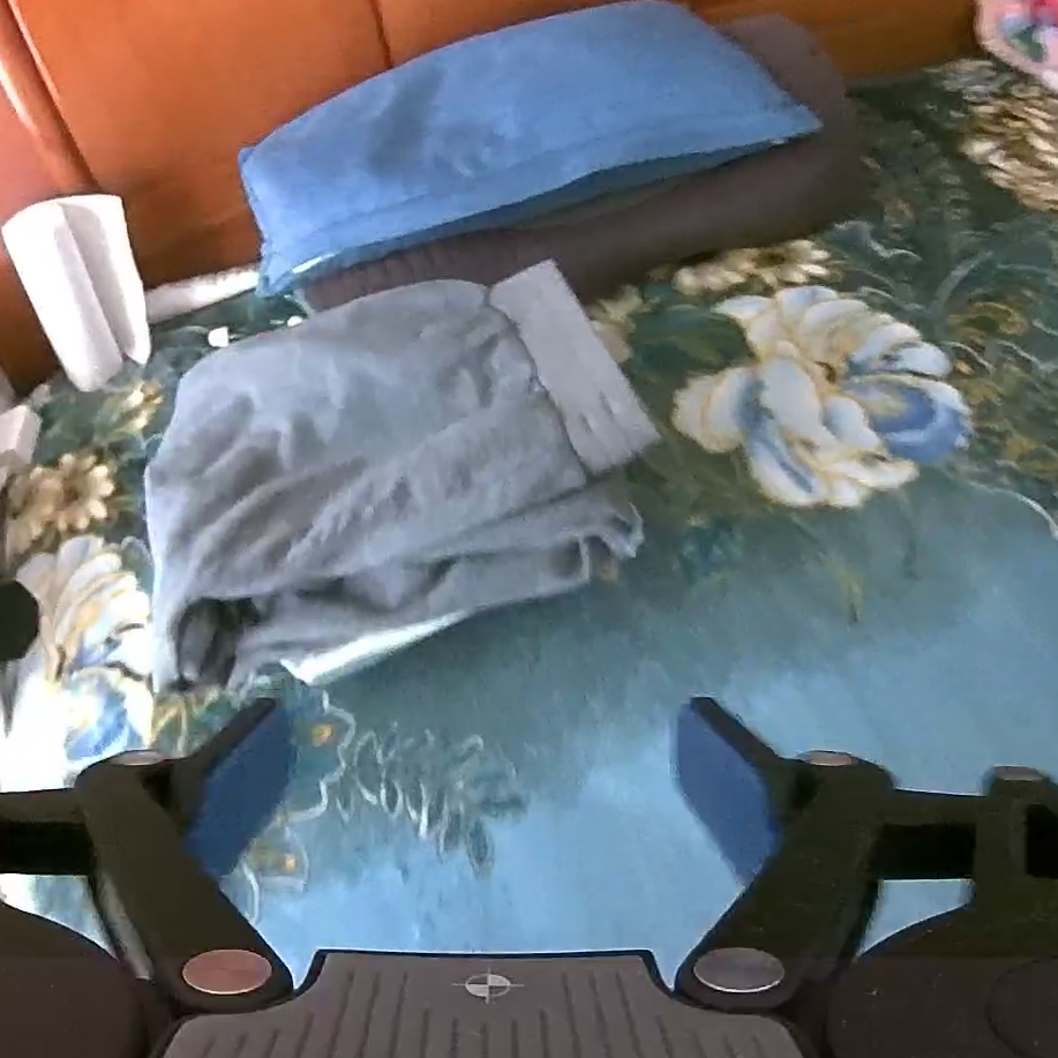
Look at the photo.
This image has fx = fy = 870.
Input: The blue pillow at (556, 112) stays put; if you carried the grey garment at (390, 462) there, would you move it right or left across the image?
Output: Right.
Input: To put the blue pillow at (556, 112) at the grey garment at (390, 462), which way in the frame must it move? Answer with up or down.
Output: Down.
